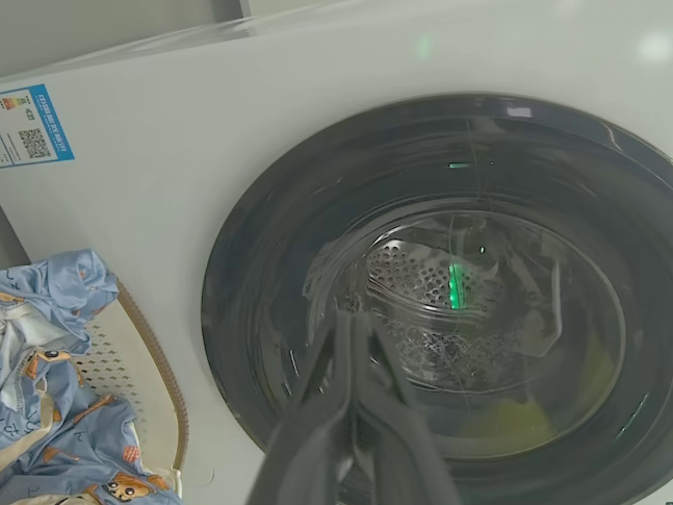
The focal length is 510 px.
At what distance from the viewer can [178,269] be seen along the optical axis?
0.50m

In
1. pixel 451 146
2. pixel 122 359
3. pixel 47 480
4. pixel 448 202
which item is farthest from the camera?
pixel 122 359

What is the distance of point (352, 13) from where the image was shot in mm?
374

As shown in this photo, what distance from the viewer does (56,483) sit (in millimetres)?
477

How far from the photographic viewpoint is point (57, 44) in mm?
647

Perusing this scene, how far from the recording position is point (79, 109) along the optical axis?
0.44 m

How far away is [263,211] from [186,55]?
0.14 m

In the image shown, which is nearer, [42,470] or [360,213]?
[360,213]

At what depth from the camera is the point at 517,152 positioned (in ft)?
1.21

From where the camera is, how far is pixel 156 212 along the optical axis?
47.3cm

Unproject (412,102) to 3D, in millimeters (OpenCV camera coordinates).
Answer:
(54, -106, 363)

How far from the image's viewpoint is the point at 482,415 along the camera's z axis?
551 mm

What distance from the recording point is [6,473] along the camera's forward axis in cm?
48.1

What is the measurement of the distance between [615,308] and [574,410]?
0.395 feet

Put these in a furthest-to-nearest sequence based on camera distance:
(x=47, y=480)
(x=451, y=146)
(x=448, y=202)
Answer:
1. (x=47, y=480)
2. (x=448, y=202)
3. (x=451, y=146)

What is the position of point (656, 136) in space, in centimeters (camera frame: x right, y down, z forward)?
(22.8, -8.3, 35.9)

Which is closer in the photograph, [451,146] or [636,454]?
[451,146]

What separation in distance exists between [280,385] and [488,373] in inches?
8.70

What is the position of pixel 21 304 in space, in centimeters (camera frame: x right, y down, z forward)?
(-21.5, 3.5, 34.5)

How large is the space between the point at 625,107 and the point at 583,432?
0.31 m

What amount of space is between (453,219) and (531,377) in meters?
0.20

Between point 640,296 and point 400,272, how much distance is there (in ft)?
0.68
